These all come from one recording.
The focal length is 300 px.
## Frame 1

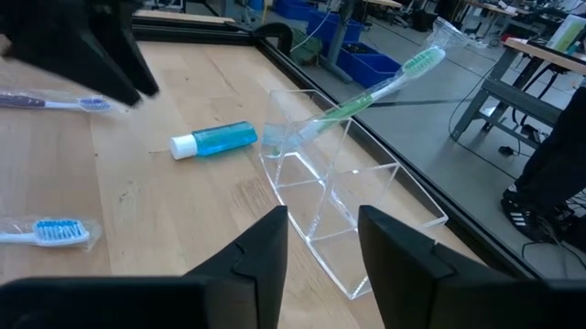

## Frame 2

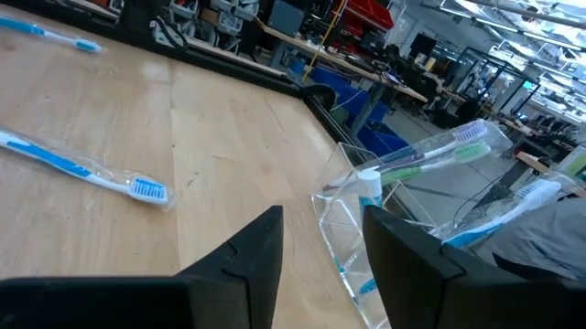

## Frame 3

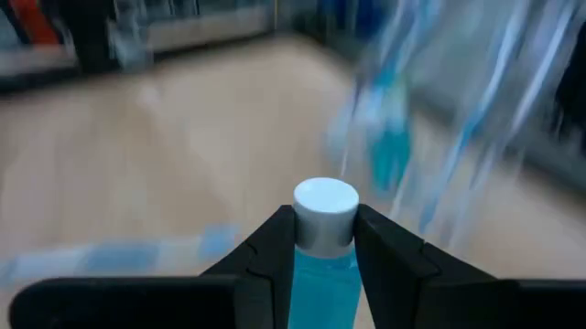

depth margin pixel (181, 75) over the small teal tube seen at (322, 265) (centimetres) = 40
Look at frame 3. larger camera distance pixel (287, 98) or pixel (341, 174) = pixel (287, 98)
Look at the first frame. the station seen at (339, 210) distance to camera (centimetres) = 30
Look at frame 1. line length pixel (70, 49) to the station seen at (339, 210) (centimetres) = 25
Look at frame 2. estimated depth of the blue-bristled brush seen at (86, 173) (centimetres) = 24
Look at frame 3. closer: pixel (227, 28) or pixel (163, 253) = pixel (163, 253)
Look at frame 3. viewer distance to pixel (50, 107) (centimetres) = 42
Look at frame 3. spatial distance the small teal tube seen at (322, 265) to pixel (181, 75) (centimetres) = 49
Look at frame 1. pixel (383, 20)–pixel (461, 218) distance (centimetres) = 545
